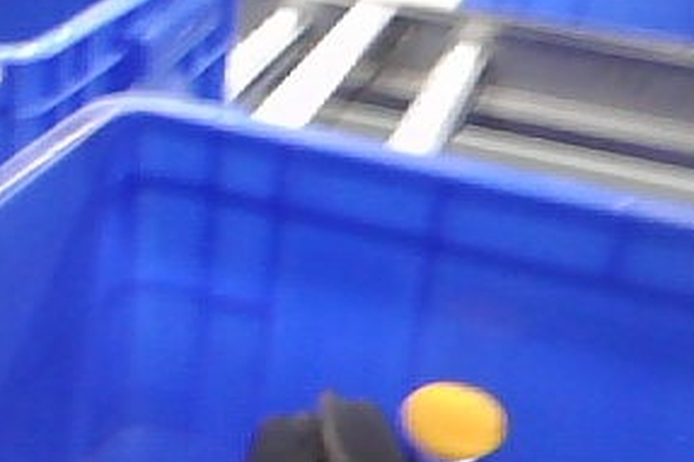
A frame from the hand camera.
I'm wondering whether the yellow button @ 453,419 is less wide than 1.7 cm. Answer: nope
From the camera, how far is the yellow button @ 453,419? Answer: About 16.7 in.
